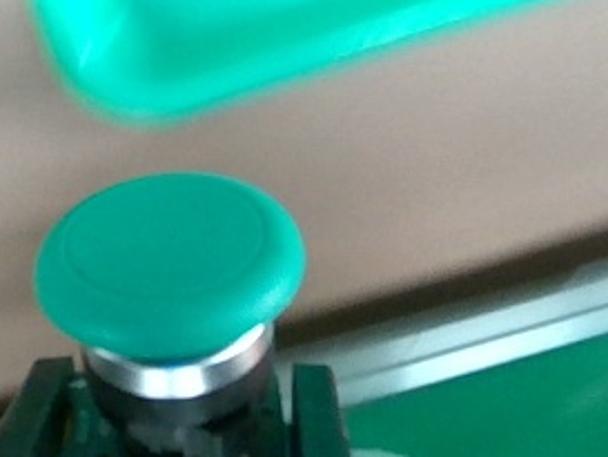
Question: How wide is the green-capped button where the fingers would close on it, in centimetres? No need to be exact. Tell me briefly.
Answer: About 4 centimeters.

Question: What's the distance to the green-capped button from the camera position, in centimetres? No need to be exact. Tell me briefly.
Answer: Estimated at 13 centimeters.

